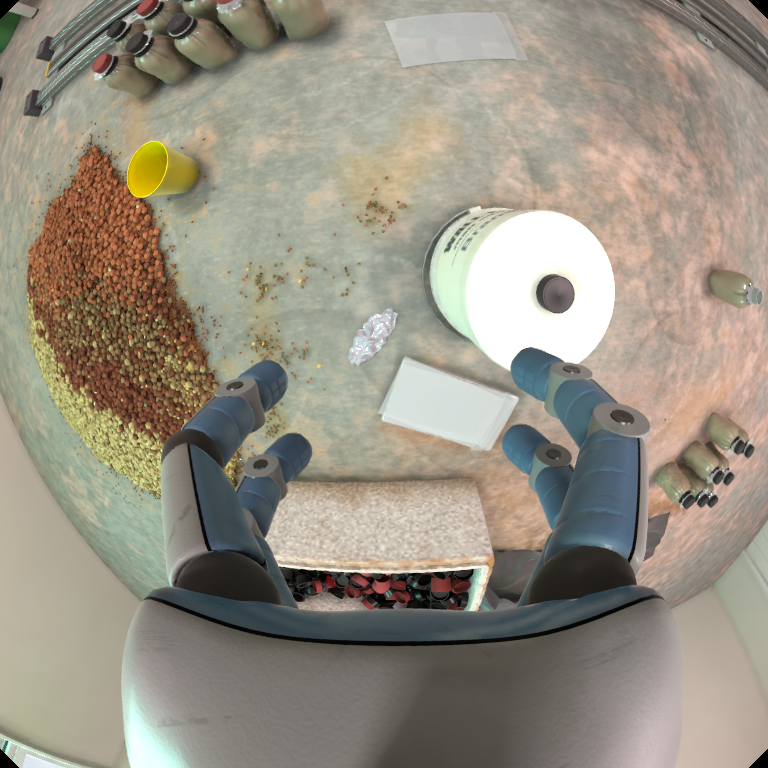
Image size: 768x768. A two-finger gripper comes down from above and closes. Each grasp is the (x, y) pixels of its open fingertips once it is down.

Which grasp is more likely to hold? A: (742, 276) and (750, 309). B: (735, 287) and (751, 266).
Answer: A

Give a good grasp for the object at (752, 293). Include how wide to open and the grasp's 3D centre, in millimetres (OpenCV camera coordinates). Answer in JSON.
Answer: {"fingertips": [[745, 273], [750, 308]], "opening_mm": 81, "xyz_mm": [712, -181, 305]}

